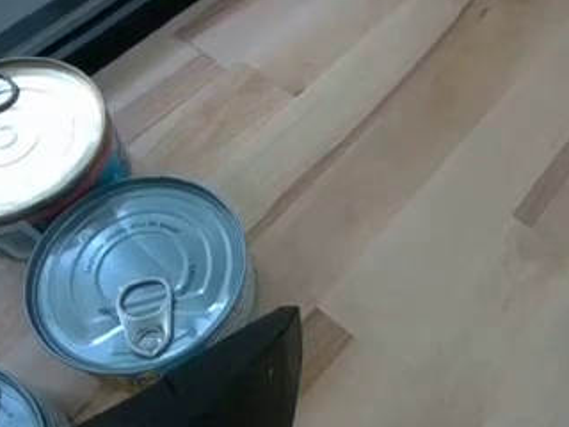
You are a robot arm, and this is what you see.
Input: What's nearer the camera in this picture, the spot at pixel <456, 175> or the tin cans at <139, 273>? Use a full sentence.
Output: Looking at the spot at pixel <456, 175> and the tin cans at <139, 273>, the camera sits closer to the tin cans at <139, 273>.
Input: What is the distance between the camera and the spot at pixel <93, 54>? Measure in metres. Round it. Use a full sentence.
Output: Seen from the camera, the spot at pixel <93, 54> lies at a depth of 0.34 m.
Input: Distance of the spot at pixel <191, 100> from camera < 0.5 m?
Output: Yes.
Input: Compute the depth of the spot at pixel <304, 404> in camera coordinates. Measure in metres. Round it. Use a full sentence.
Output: The range from the camera to the spot at pixel <304, 404> is 0.24 m.
